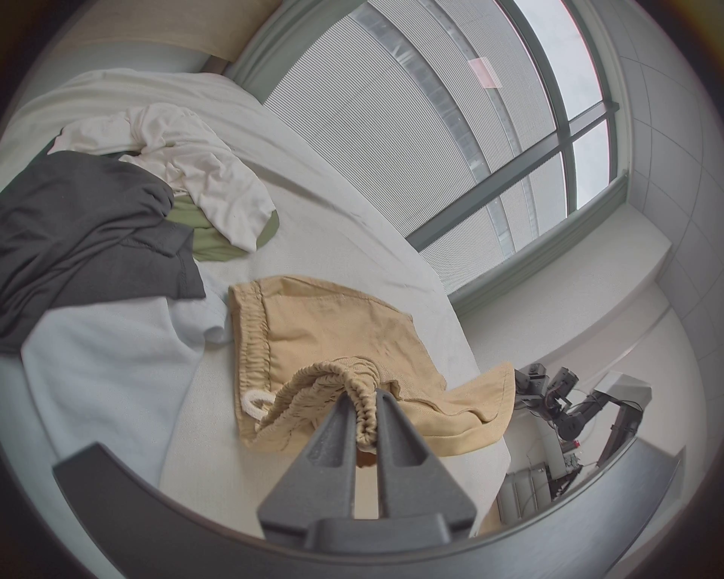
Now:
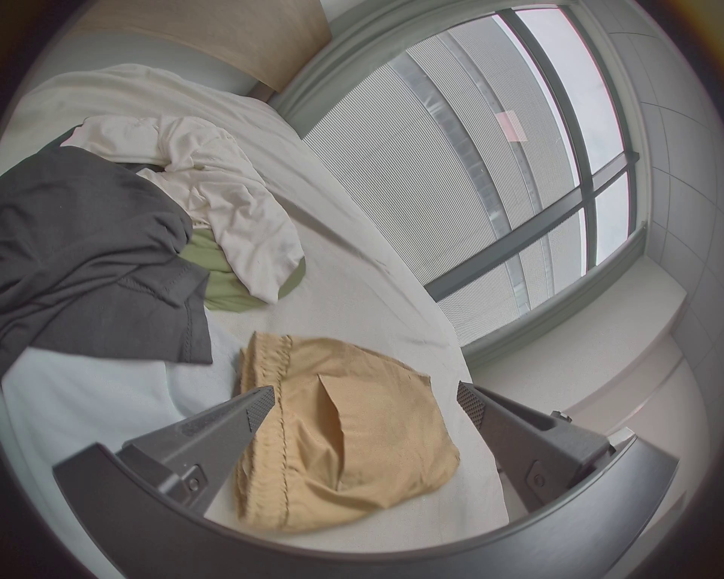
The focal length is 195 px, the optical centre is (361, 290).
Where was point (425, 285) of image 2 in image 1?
[407, 235]
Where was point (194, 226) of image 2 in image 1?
[174, 194]
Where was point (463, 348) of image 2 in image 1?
[450, 295]
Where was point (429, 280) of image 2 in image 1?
[410, 230]
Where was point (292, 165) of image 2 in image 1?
[257, 130]
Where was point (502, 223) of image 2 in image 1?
[483, 171]
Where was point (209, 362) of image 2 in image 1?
[203, 296]
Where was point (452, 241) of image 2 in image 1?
[430, 190]
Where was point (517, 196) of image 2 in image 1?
[497, 144]
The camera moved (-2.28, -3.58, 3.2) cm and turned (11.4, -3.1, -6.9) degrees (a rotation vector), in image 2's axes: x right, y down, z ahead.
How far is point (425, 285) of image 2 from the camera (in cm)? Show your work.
In image 1: (407, 235)
Lens distortion: small
Without the rotation = (407, 235) rotated by (-11.4, 3.1, 6.9) degrees = (421, 281)
Shift in x = 421 − 425 = -4 px, too small to triangulate
Estimated depth ≈ 150.0 cm
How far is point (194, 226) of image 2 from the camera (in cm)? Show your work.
In image 1: (174, 194)
Lens distortion: too large to triangulate
Estimated depth ≈ 15.8 cm
